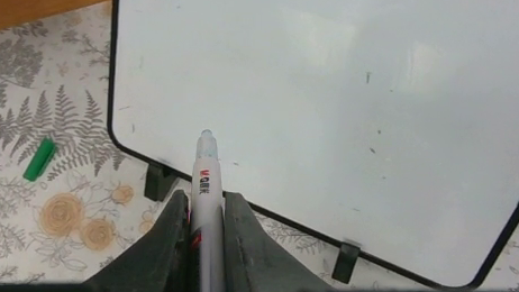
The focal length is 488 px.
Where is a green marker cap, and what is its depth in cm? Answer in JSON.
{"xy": [38, 159], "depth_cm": 44.5}
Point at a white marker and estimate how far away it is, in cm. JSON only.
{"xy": [205, 189], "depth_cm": 14.2}
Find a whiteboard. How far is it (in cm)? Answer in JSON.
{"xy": [361, 82], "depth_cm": 29.4}
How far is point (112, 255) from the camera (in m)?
0.400
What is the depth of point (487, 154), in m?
0.276
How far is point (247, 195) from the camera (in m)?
0.369
